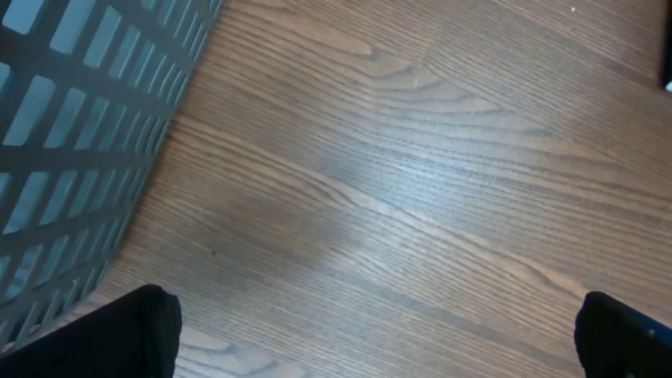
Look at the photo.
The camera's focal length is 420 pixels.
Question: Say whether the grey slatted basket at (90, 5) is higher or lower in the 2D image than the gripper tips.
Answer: higher

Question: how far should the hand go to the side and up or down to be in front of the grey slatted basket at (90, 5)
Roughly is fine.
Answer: left 4 in; up 2 in

